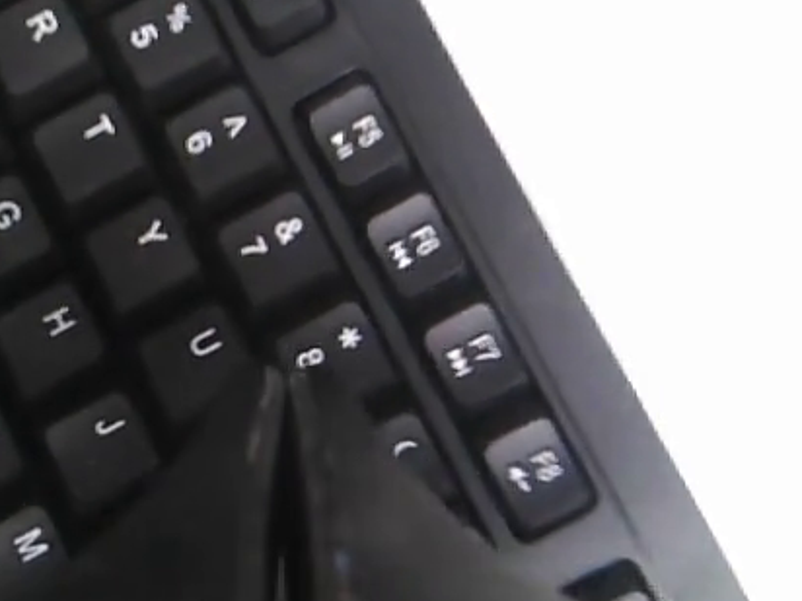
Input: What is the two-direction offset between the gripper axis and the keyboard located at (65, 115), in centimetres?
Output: left 3.4 centimeters, up 3.6 centimeters
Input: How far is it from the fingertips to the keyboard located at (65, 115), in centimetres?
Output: approx. 6.9 centimeters
